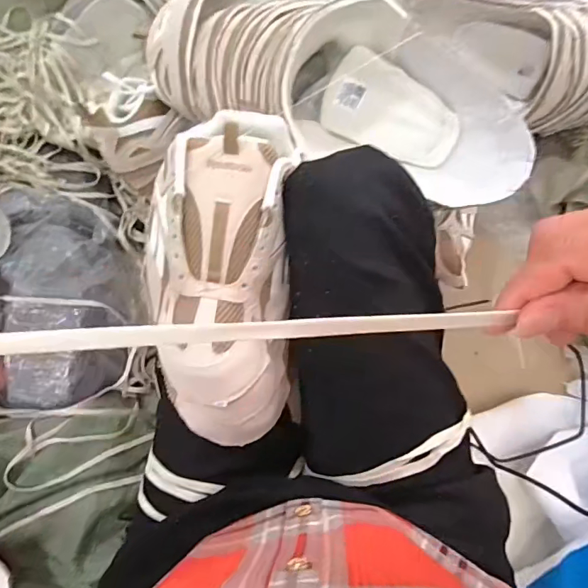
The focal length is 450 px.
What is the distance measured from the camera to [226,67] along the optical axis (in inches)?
18.43

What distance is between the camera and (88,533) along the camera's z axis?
0.611 metres

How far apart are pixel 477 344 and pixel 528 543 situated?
12.13 inches

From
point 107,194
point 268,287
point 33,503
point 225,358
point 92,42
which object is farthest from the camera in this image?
point 107,194

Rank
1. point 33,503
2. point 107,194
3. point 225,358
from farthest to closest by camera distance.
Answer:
point 107,194
point 33,503
point 225,358

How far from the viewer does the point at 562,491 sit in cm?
64.7

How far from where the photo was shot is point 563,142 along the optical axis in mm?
772

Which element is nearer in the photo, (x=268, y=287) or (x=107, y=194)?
(x=268, y=287)

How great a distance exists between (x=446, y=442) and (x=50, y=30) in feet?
2.824

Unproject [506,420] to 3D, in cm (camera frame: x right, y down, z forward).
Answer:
(31.9, 19.6, 69.8)

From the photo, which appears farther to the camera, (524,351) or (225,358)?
(524,351)

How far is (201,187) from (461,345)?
1.887ft

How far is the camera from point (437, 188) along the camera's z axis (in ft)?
1.560

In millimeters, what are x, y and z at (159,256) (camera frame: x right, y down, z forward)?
(-114, -30, 372)

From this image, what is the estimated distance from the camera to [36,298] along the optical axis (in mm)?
640

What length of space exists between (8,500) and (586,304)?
70.5 cm

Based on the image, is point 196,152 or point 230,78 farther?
point 230,78

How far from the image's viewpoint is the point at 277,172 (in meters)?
0.361

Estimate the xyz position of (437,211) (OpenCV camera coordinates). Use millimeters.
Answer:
(134, -77, 446)

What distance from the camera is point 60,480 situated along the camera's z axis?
0.618 metres

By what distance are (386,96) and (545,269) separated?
0.340 m

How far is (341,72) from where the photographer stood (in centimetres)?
45.6

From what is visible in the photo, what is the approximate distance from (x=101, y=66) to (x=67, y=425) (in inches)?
23.33
